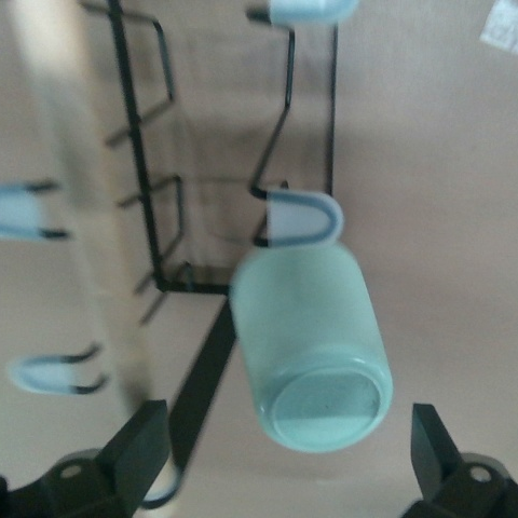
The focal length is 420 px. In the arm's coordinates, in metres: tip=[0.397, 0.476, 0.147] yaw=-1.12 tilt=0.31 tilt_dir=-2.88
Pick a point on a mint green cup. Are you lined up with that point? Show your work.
Mint green cup: at (309, 345)
Going straight down, the gripper lands at: (295, 397)
Error right in the picture: about 0.005 m
Error up in the picture: about 0.020 m
Picture right, in the arm's axes = (cos(yaw), sin(yaw)) = (cos(-1.12), sin(-1.12)) = (0.436, -0.900)
Picture up, in the arm's axes = (-sin(yaw), cos(yaw)) = (0.900, 0.436)
Move = error right * picture right + error up * picture up = 0.005 * (0.436, -0.900) + 0.020 * (0.900, 0.436) = (0.020, 0.004) m
Goal = tip + move = (0.397, 0.476) + (0.020, 0.004) = (0.417, 0.480) m
Length of the move = sqrt(0.020^2 + 0.004^2) = 0.02040 m
Lined up (within 0.02 m)? 0.02040 >= 0.02, so no
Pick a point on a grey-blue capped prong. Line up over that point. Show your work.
Grey-blue capped prong: at (302, 216)
Going straight down, the gripper lands at: (295, 397)
Error right in the picture: about 0.004 m
Error up in the picture: about 0.078 m
Picture right, in the arm's axes = (cos(yaw), sin(yaw)) = (cos(-1.12), sin(-1.12)) = (0.436, -0.900)
Picture up, in the arm's axes = (-sin(yaw), cos(yaw)) = (0.900, 0.436)
Move = error right * picture right + error up * picture up = 0.004 * (0.436, -0.900) + 0.078 * (0.900, 0.436) = (0.072, 0.030) m
Goal = tip + move = (0.397, 0.476) + (0.072, 0.030) = (0.469, 0.506) m
Length of the move = sqrt(0.072^2 + 0.030^2) = 0.078 m
Already lined up (within 0.02 m)? 0.078 >= 0.02, so no
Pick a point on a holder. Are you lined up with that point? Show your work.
Holder: at (136, 162)
Going straight down, the gripper lands at: (295, 397)
Error right in the picture: about -0.122 m
Error up in the picture: about 0.067 m
Picture right, in the arm's axes = (cos(yaw), sin(yaw)) = (cos(-1.12), sin(-1.12)) = (0.436, -0.900)
Picture up, in the arm's axes = (-sin(yaw), cos(yaw)) = (0.900, 0.436)
Move = error right * picture right + error up * picture up = -0.122 * (0.436, -0.900) + 0.067 * (0.900, 0.436) = (0.007, 0.139) m
Goal = tip + move = (0.397, 0.476) + (0.007, 0.139) = (0.404, 0.615) m
Length of the move = sqrt(0.007^2 + 0.139^2) = 0.139 m
Lined up (within 0.02 m)? 0.139 >= 0.02, so no
